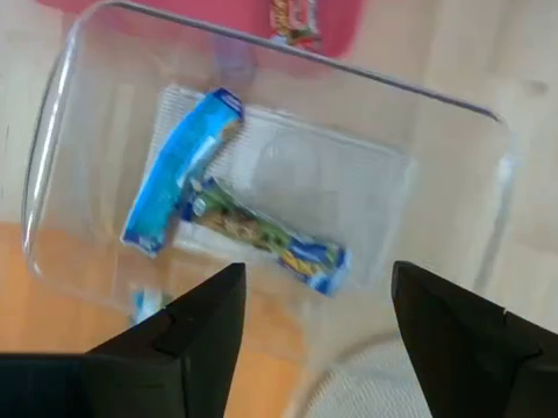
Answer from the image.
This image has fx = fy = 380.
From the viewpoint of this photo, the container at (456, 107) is 30cm away.
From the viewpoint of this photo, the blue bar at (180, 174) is 26cm away.
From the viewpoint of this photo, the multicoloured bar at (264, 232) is 28cm away.
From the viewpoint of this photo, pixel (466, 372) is 6cm away.
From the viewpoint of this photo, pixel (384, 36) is 29cm away.
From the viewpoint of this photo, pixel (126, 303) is 30cm away.
